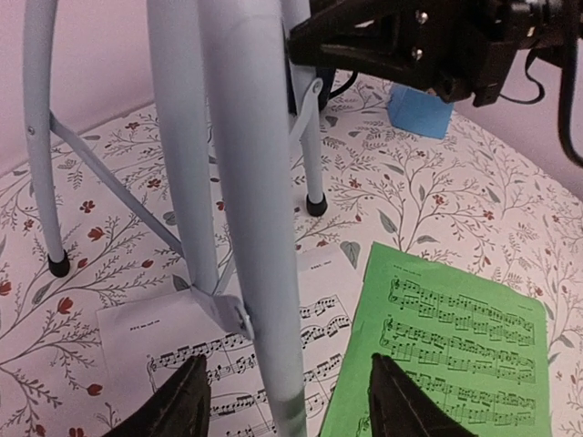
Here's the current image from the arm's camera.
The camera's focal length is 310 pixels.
Query: Estimate depth: the surface at (85, 201). In inches, please. No need to be exact.
Result: 11 inches
Query: Compute the depth of the white page at (183, 346) in camera coordinates. In inches, please. No need to be exact.
Result: 8 inches
Query: Which of the surface at (227, 376) and the surface at (74, 53) is at the front, depth-wise?
Result: the surface at (227, 376)
Query: How far away does the surface at (376, 375) sit from the point where this was shot in inches? No need to be exact.
Result: 3 inches
Query: I want to know how far the surface at (74, 53) is from the white page at (183, 346). In inches, please. No need to be exact.
Result: 15 inches
